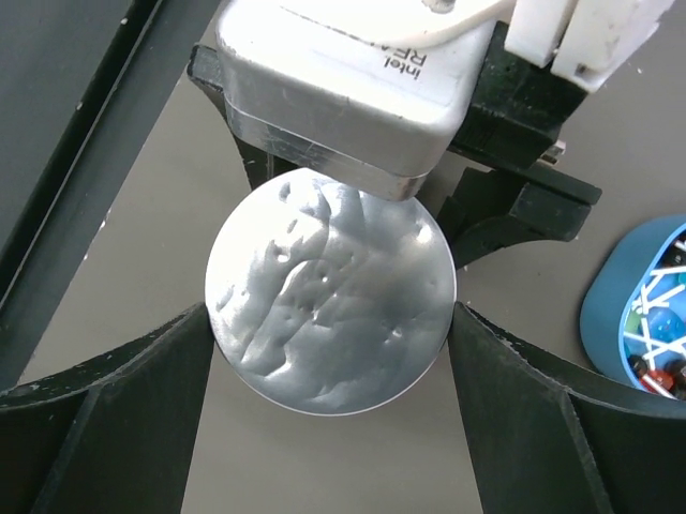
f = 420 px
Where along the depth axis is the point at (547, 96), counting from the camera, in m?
Around 0.064 meters.
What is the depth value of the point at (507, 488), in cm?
I'd estimate 9.8 centimeters.
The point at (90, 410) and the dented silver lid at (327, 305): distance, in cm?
approx 7.9 centimeters
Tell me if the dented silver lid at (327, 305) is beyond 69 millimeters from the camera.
Yep
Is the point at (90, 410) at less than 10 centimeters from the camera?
Yep
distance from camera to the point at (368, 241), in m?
I'd say 0.140 meters.
